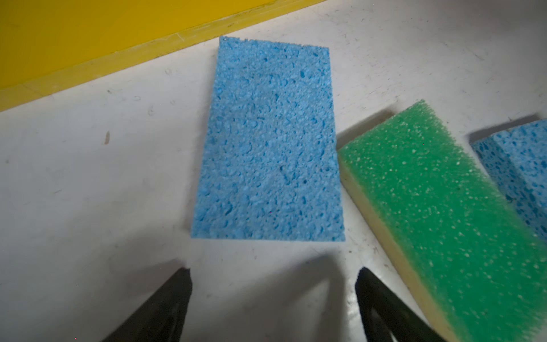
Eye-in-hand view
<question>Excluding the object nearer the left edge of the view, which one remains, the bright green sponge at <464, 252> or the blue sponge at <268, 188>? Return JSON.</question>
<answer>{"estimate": "the bright green sponge"}</answer>
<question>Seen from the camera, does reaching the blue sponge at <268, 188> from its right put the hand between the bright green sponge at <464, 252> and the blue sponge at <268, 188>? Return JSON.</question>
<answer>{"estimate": "yes"}</answer>
